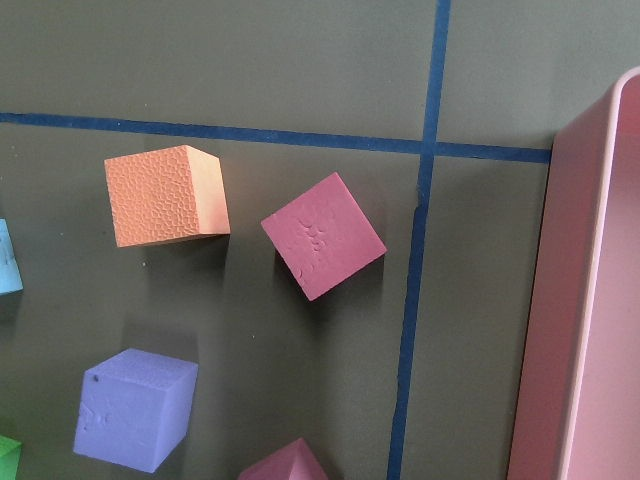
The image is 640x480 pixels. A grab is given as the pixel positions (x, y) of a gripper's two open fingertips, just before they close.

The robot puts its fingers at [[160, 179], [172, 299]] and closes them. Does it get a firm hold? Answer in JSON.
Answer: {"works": false, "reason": "finger_hits_object"}

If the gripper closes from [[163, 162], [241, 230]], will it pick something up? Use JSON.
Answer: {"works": false, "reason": "finger_hits_object"}

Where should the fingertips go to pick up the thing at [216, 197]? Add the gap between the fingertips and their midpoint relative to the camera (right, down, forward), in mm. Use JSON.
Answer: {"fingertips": [[165, 138], [180, 259]], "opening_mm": 88, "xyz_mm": [-108, -29, 337]}

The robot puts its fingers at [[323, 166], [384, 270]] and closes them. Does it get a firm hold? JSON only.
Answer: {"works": true}

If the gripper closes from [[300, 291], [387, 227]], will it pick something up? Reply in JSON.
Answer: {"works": true}

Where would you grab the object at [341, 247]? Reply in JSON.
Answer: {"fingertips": [[280, 266], [376, 203]]}

